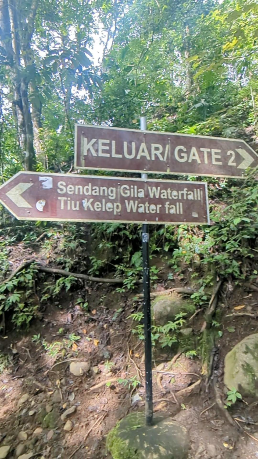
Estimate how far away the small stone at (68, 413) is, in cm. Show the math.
Opposite edges: (60, 419), (76, 406)
True size ~ 21.7 cm
Size in pixels = sqrt((76 - 60)**2 + (419 - 406)**2) = 21 px
Focal length ~ 260 px
Distance = focal length * true size / size in pixels = 260 * 21.7 / 21 = 268.7 cm
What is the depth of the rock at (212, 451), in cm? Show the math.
Opposite edges: (212, 444), (212, 457)
True size ~ 11.6 cm
Size in pixels = 457 - 444 = 13 px
Distance = focal length * true size / size in pixels = 260 * 11.6 / 13 = 232.0 cm
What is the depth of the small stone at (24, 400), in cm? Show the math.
Opposite edges: (17, 405), (29, 395)
True size ~ 17.7 cm
Size in pixels = sqrt((29 - 17)**2 + (405 - 395)**2) = 16 px
Distance = focal length * true size / size in pixels = 260 * 17.7 / 16 = 287.6 cm
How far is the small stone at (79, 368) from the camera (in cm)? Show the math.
Opposite edges: (69, 368), (89, 368)
True size ~ 25.9 cm
Size in pixels = 89 - 69 = 20 px
Distance = focal length * true size / size in pixels = 260 * 25.9 / 20 = 336.7 cm
